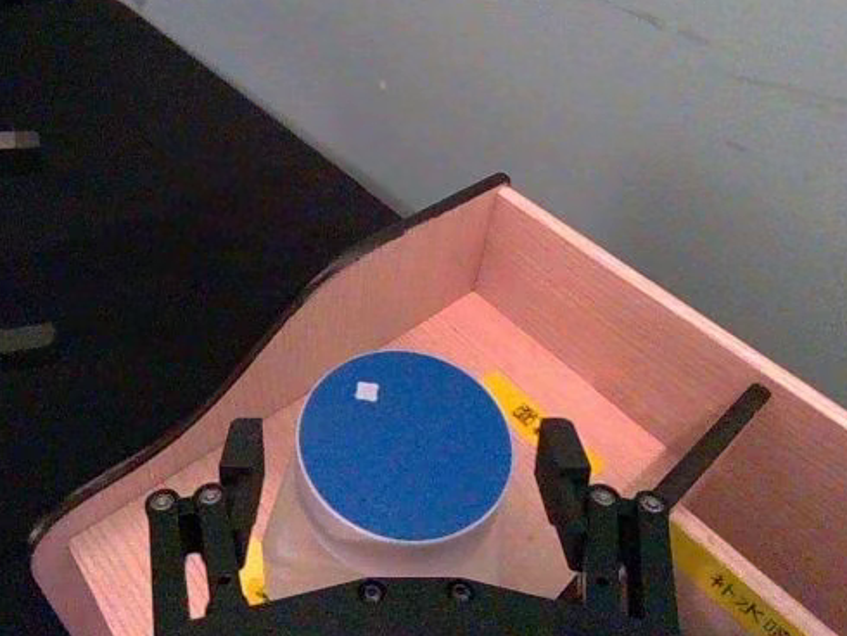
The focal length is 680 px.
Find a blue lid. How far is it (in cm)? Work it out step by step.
Location: (403, 445)
Edge pixels: (308, 398), (500, 493)
Size in the image = √((500 − 308)² + (493 − 398)²) = 214 px
True size ≈ 4.6 cm
Distance from the camera = focal length × true size / size in the image = 680 × 4.6 / 214 = 14.6 cm
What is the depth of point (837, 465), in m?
0.186
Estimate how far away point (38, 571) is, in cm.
19.4
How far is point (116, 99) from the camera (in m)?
0.540
